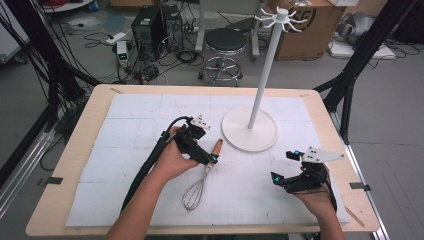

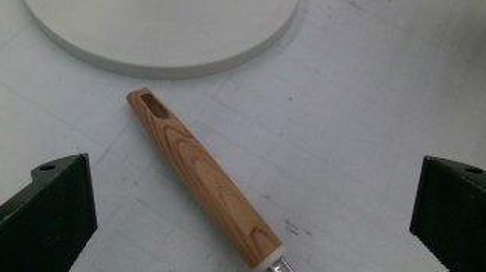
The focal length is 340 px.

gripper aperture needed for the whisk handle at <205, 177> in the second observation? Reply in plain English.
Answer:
The estimated width of the whisk handle at <205, 177> in the second observation is 0.8 inches.
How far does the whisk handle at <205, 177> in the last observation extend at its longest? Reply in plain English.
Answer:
The span of the whisk handle at <205, 177> in the last observation along its longest direction is 4.7 inches.
